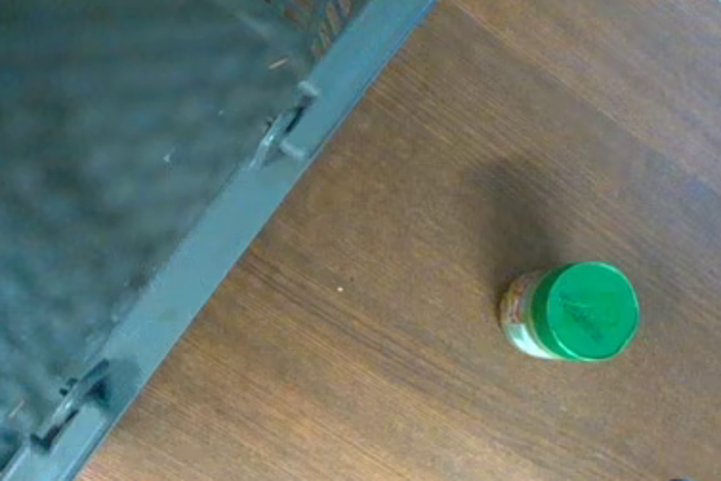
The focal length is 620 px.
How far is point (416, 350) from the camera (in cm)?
47.5
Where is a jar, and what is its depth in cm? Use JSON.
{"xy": [571, 310], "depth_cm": 40.6}
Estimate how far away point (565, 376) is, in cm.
49.3
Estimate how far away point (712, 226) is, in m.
0.521
